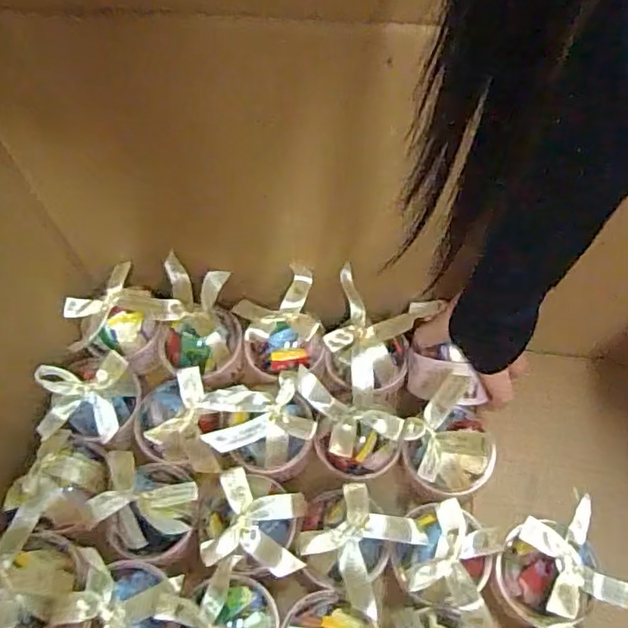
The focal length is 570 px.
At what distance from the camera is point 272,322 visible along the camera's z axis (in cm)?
54.5

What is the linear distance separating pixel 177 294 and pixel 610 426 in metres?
0.45

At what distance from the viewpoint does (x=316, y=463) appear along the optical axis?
1.787 ft

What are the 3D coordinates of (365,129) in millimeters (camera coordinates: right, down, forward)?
(36, -129, 413)

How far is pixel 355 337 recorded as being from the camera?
0.54 metres

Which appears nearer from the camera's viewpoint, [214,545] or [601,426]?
[214,545]

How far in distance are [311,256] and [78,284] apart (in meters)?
0.23

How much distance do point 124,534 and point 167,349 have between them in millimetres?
182

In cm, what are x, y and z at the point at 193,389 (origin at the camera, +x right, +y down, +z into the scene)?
(-10.8, 6.8, 51.0)

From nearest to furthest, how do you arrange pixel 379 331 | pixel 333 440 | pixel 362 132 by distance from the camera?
pixel 362 132 < pixel 333 440 < pixel 379 331

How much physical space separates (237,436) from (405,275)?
0.21 m

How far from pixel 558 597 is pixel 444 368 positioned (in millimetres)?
206

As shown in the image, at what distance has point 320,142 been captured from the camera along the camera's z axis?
430 millimetres

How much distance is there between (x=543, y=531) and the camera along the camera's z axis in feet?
1.40

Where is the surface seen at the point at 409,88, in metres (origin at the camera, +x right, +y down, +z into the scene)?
(0.062, -0.144, 0.378)

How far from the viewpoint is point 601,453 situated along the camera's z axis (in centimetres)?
55.1

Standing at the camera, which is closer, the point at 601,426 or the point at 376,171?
the point at 376,171

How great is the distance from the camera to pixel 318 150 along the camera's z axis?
43.4 centimetres

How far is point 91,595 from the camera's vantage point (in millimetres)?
424

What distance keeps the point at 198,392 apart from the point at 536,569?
0.32m

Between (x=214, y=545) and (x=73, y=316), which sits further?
(x=73, y=316)

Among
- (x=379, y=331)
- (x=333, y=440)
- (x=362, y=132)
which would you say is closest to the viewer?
(x=362, y=132)

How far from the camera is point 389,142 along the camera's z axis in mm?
413
